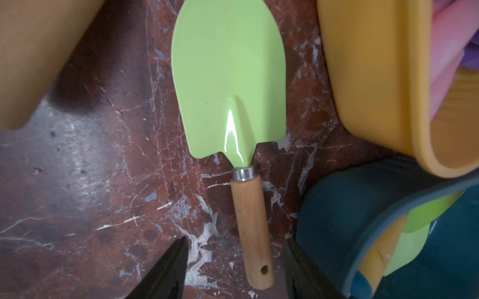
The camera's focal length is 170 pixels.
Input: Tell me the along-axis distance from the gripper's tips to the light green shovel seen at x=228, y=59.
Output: approximately 6 cm
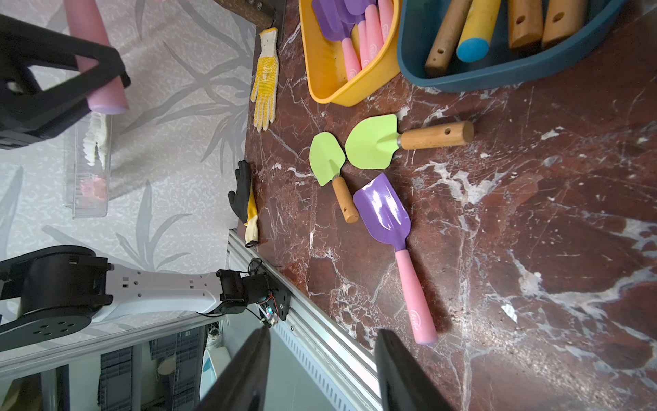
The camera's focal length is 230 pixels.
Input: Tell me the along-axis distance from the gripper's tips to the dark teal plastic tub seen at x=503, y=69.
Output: approximately 15 cm
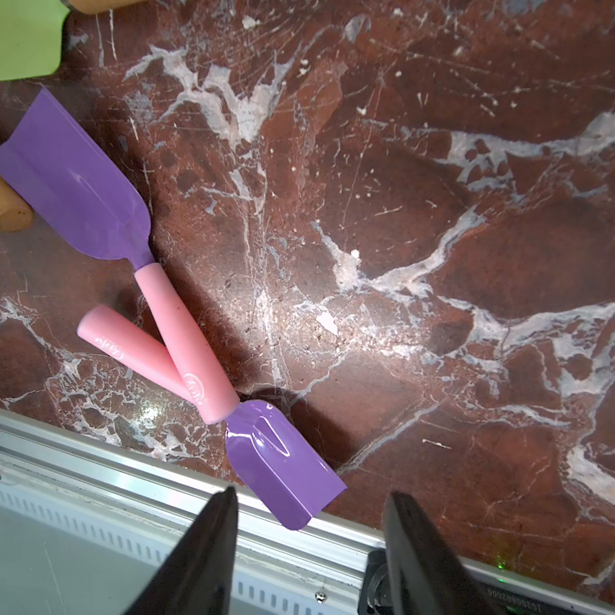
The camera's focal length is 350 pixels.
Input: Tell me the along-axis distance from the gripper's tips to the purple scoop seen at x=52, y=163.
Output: approximately 16 cm
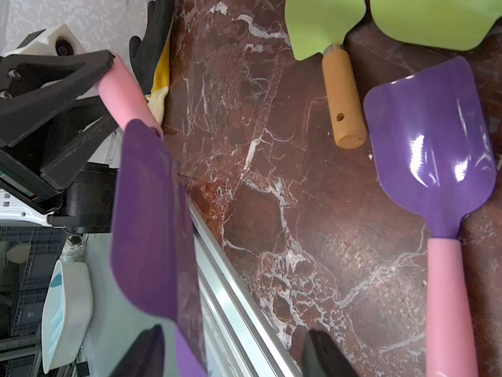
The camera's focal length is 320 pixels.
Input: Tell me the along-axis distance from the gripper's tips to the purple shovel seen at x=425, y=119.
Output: approximately 14 cm
